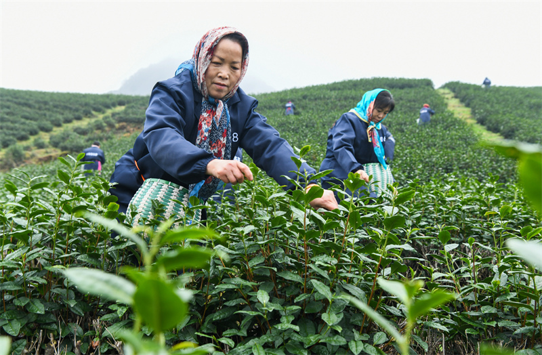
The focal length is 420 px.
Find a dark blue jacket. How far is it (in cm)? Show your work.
Location: (181, 133)
Edge pixels: (116, 162), (283, 139)
Apparent size = √((283 - 116)² + (162 - 139)²) = 169 px
Actual size ≈ 57.1 cm
Distance from the camera = focal length × actual size / apparent size = 420 × 57.1 / 169 = 141.9 cm
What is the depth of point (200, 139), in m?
1.440
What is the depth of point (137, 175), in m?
1.534
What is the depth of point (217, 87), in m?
1.440
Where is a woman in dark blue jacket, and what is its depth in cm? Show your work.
Location: (206, 129)
Edge pixels: (110, 190), (253, 98)
Apparent size = √((253 - 110)² + (190 - 98)²) = 170 px
Actual size ≈ 58.0 cm
Distance from the camera = focal length × actual size / apparent size = 420 × 58.0 / 170 = 143.3 cm
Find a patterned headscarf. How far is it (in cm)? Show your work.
Location: (211, 107)
Edge pixels: (210, 196), (214, 28)
Apparent size = √((214 - 210)² + (196 - 28)²) = 168 px
Actual size ≈ 58.2 cm
Distance from the camera = focal length × actual size / apparent size = 420 × 58.2 / 168 = 145.5 cm
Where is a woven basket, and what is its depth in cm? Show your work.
Location: (162, 198)
Edge pixels: (130, 201), (200, 210)
Apparent size = √((200 - 130)² + (210 - 201)²) = 71 px
Actual size ≈ 23.6 cm
Distance from the camera = focal length × actual size / apparent size = 420 × 23.6 / 71 = 139.6 cm
